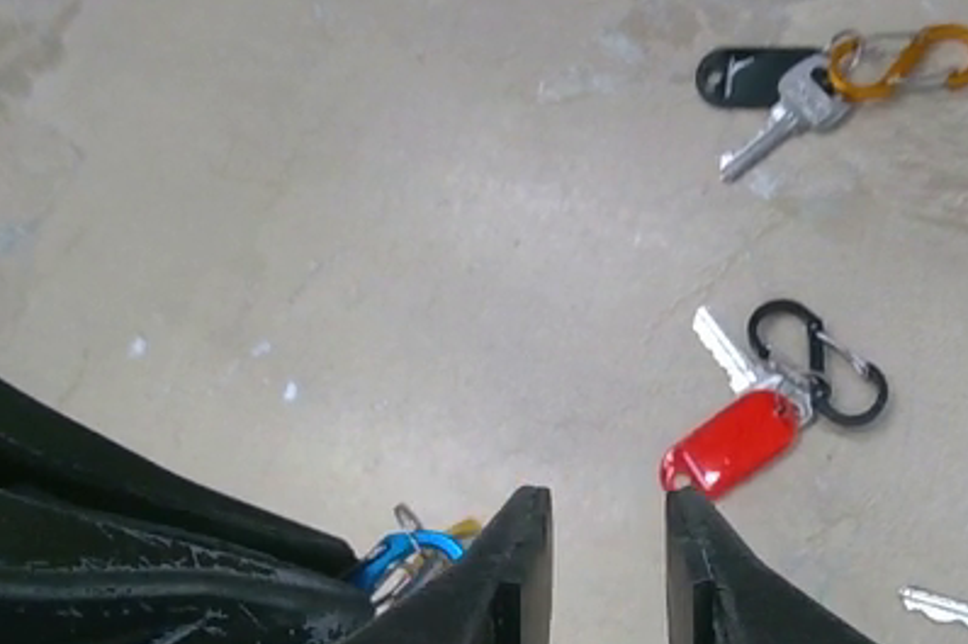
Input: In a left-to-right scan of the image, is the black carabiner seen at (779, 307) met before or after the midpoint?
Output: After.
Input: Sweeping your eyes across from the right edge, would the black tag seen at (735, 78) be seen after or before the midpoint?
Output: Before.
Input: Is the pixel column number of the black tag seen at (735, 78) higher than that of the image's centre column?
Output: Yes.
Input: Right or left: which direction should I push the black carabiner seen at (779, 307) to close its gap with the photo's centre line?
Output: Left.
